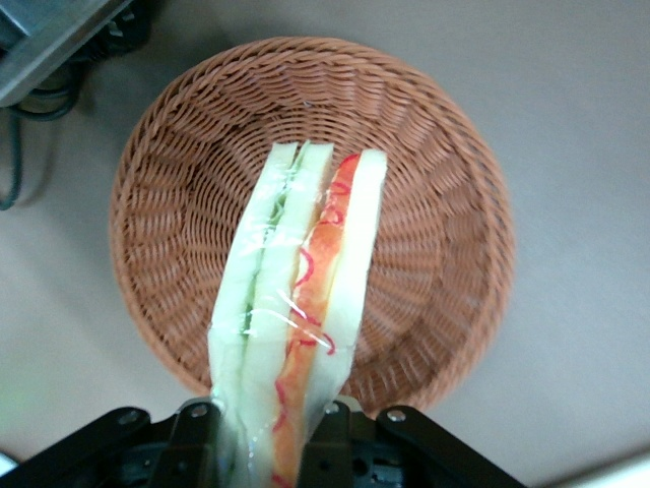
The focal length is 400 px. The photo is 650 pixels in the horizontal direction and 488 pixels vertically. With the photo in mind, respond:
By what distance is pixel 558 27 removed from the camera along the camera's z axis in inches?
10.56

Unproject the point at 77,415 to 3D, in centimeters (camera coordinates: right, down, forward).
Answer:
(-27.2, 18.0, 42.6)

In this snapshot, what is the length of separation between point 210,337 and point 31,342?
0.401 meters

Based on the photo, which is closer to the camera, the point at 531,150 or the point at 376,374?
the point at 531,150

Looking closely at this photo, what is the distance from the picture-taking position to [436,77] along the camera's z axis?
0.287 meters

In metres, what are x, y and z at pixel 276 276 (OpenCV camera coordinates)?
(-0.017, 0.009, 0.128)

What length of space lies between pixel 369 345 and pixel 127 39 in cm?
30.7

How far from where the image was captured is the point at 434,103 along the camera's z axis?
0.784 ft

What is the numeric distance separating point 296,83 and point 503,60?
0.148 metres

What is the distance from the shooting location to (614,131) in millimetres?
278

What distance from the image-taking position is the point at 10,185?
0.365m

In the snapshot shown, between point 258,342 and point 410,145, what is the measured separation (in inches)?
8.12

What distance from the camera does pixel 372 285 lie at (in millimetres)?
314

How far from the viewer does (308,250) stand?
0.133 m

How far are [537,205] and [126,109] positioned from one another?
34.2cm

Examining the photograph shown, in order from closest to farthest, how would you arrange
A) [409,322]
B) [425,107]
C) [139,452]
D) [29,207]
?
[139,452], [425,107], [409,322], [29,207]

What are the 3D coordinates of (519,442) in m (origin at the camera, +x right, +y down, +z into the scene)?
(0.172, 0.173, 0.351)

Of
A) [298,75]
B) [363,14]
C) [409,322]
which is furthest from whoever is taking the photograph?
[409,322]

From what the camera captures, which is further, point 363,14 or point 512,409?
point 512,409

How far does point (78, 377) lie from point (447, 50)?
465 mm

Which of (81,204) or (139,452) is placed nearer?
(139,452)

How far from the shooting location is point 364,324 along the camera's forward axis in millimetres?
325

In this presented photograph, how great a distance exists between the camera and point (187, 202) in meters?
0.329
